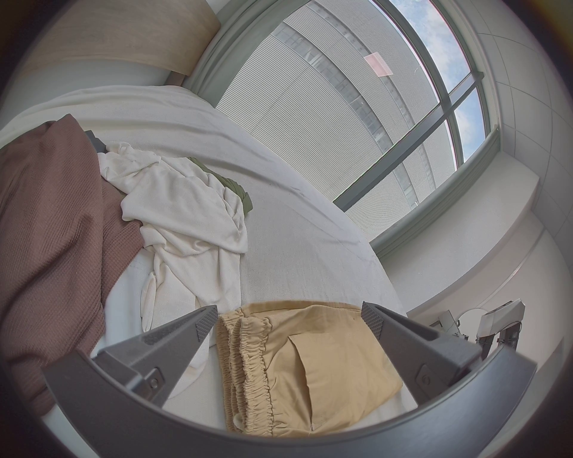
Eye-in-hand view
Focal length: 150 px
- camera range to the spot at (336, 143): 111.0 cm
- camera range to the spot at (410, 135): 102.8 cm
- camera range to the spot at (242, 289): 20.7 cm
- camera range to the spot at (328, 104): 90.7 cm
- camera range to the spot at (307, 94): 85.2 cm
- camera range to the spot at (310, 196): 81.9 cm
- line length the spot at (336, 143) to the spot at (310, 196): 64.7 cm
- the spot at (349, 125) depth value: 101.6 cm
